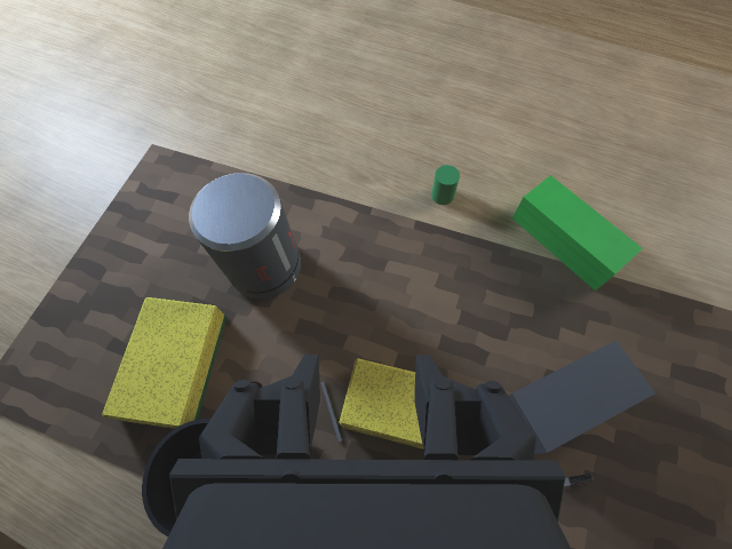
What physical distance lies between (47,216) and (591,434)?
0.59 m

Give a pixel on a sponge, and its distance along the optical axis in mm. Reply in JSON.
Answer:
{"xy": [382, 404], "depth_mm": 354}

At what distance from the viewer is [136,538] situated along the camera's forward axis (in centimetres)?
35.0

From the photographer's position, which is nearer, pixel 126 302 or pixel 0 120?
pixel 126 302

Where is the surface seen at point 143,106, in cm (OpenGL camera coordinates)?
(-27.9, 21.0, -54.4)

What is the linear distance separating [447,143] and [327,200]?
6.26 inches

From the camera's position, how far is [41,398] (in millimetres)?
396

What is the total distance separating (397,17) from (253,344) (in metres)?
0.49

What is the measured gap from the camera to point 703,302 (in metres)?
0.42

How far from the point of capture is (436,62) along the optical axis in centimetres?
56.5

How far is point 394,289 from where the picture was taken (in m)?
0.43

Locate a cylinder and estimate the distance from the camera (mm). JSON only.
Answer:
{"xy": [445, 184], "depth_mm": 441}

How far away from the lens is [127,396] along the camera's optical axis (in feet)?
1.20

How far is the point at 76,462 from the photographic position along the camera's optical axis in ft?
1.23

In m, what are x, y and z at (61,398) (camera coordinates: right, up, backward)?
(-0.278, -0.113, -0.395)

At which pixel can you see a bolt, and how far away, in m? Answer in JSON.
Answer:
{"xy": [577, 479], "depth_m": 0.351}

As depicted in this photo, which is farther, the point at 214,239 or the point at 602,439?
the point at 602,439

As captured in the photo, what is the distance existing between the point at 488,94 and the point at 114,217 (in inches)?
18.17

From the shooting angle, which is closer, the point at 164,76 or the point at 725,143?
the point at 725,143

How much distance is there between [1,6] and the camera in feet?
2.08

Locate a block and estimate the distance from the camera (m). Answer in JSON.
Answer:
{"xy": [580, 396], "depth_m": 0.336}

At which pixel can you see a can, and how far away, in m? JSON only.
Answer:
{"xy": [246, 233], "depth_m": 0.335}
